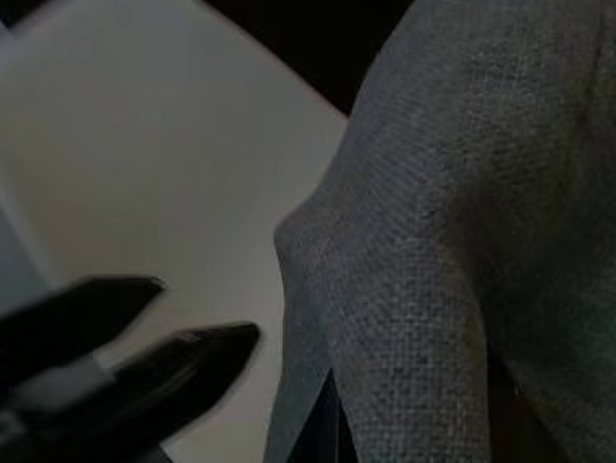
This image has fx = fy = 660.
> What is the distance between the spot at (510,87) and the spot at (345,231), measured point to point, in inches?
About 1.2 inches apart.
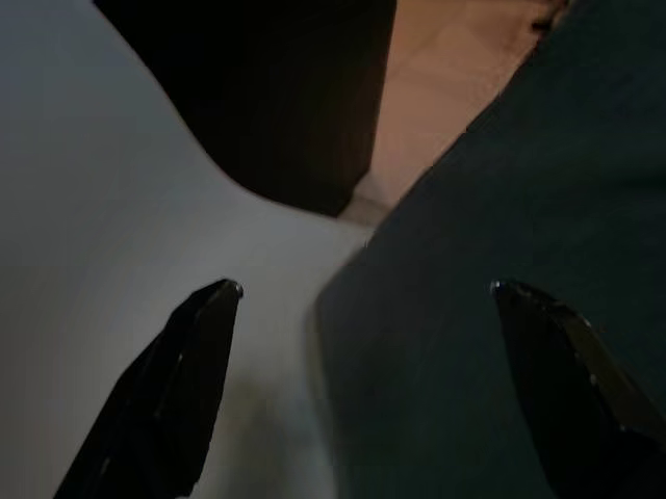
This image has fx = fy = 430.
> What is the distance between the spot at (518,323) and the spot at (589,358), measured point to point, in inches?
About 1.0 inches apart.
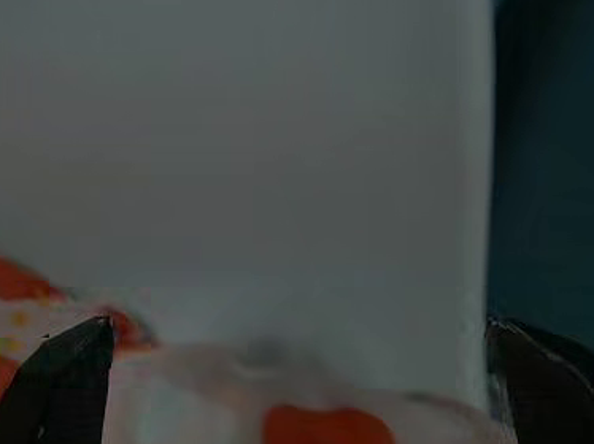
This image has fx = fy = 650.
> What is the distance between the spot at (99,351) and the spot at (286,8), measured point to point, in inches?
About 10.7 inches apart.
